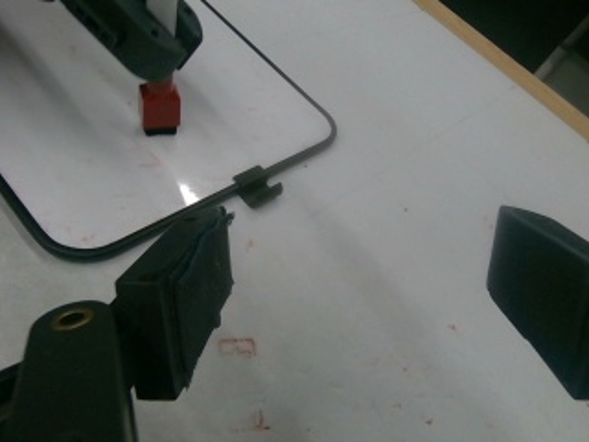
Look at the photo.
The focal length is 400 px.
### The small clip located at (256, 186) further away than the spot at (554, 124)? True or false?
False.

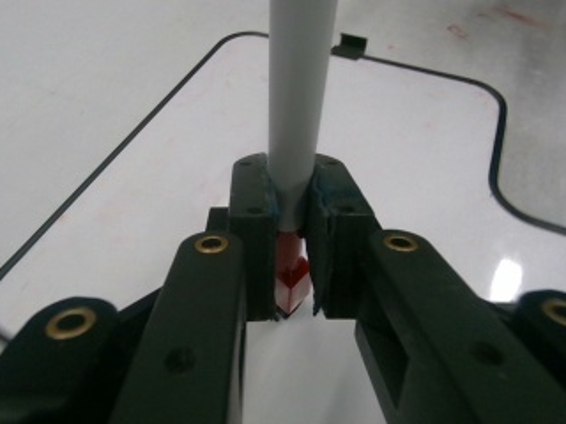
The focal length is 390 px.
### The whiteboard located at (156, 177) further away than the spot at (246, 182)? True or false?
True.

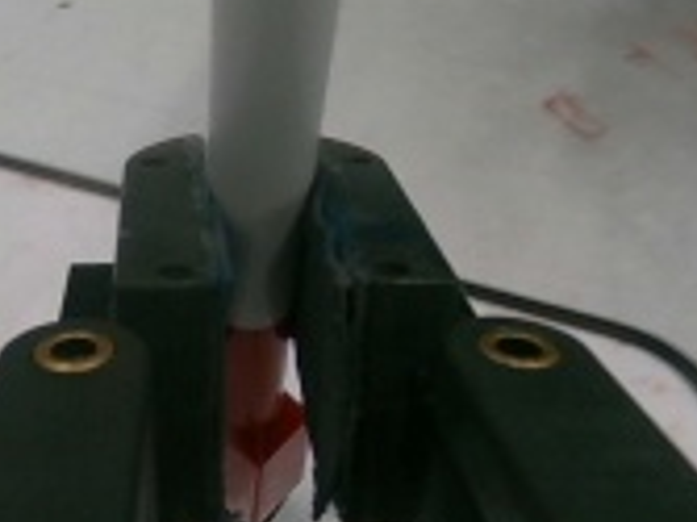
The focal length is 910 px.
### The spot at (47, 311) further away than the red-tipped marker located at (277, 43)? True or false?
True.

